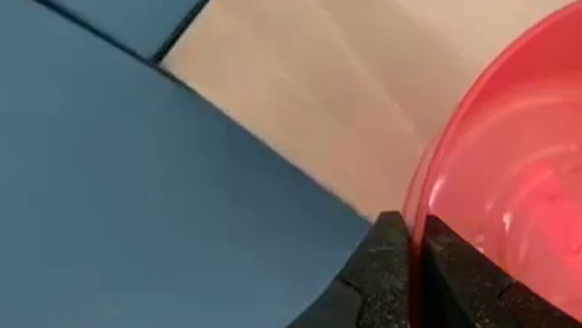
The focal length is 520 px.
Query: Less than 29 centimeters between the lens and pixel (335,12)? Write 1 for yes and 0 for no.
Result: 1
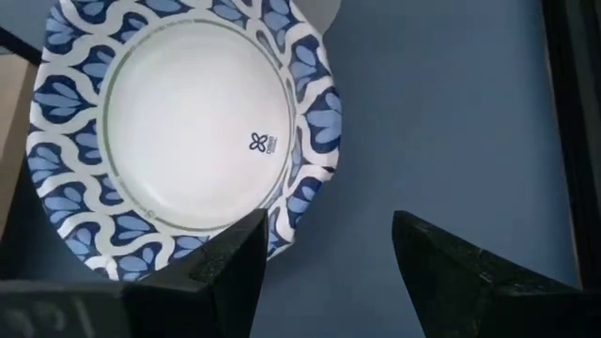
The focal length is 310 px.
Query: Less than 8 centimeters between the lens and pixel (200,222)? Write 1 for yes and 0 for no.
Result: 0
